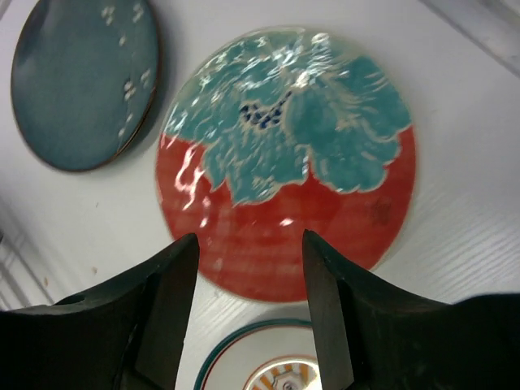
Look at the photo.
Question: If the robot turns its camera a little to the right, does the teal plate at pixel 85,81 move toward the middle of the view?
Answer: no

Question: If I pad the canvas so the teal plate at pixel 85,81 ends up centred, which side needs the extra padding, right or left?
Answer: left

